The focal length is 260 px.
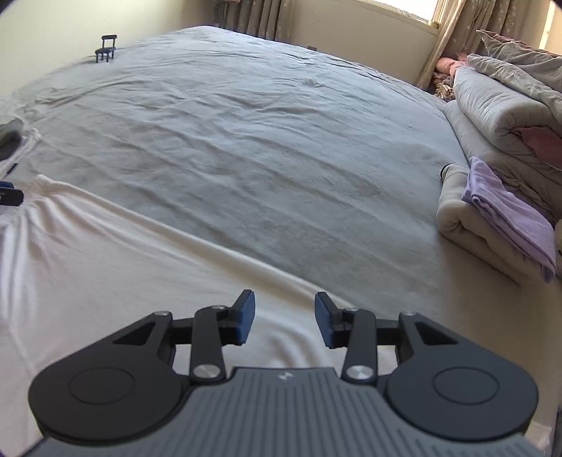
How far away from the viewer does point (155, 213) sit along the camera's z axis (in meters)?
0.235

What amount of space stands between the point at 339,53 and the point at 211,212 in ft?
7.515

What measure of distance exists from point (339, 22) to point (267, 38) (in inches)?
25.93

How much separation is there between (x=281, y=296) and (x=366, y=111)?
0.524m

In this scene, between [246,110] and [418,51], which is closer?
[246,110]

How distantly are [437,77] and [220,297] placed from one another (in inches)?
84.11

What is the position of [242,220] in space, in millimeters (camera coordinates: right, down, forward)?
(-41, -12, 251)

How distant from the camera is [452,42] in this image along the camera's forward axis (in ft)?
4.178

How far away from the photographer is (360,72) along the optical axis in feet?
3.005

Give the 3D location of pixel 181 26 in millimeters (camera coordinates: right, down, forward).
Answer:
(-897, -1820, 1616)

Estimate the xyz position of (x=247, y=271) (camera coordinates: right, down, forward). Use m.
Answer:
(-0.030, 0.031, 0.215)

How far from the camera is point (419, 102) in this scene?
0.792 meters

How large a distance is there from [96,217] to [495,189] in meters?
0.498

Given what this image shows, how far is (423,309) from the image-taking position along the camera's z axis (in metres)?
0.220

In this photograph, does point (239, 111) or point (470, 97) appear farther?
point (470, 97)

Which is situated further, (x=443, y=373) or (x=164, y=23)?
(x=164, y=23)

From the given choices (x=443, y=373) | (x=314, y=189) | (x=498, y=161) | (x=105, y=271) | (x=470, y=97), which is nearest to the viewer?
(x=443, y=373)

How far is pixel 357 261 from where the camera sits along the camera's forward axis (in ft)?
0.803

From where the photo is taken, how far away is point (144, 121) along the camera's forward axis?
1.155ft

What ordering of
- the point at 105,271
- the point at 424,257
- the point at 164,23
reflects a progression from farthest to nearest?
the point at 164,23 → the point at 424,257 → the point at 105,271

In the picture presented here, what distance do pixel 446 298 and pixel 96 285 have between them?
333mm

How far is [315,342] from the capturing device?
183 mm

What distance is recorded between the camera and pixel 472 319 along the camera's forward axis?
219 mm
